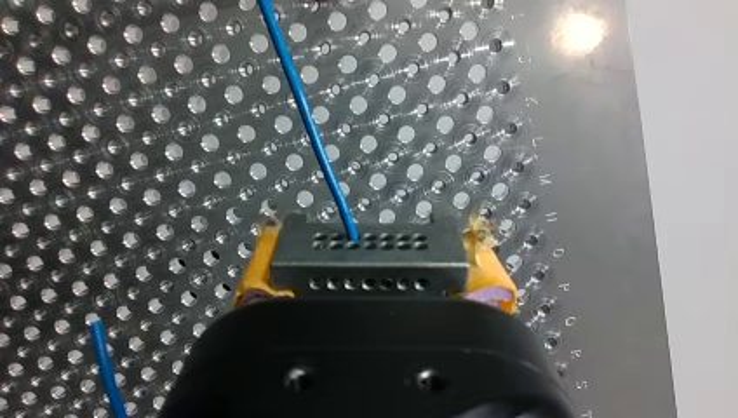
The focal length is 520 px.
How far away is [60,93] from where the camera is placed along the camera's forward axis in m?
0.272

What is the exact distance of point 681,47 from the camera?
285 millimetres

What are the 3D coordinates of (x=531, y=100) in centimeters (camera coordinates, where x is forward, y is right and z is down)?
(28.5, 8.7, -6.7)

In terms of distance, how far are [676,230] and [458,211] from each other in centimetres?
13.0

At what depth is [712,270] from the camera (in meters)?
0.318

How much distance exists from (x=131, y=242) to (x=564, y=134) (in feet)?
0.812

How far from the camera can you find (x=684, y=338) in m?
0.327

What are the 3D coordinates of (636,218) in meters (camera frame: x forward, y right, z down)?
(0.298, 0.150, -0.003)

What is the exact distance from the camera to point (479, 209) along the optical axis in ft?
0.989

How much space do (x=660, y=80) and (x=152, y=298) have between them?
0.309 metres

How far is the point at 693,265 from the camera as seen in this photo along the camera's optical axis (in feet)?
1.037

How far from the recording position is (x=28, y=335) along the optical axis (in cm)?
31.1

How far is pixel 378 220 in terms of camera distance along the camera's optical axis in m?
0.296

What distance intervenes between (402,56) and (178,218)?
149mm

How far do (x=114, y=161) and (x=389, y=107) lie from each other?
0.149 metres

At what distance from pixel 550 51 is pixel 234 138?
173mm

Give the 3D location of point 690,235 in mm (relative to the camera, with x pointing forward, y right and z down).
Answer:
(311, 189, 7)

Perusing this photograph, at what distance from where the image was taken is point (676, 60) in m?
0.287
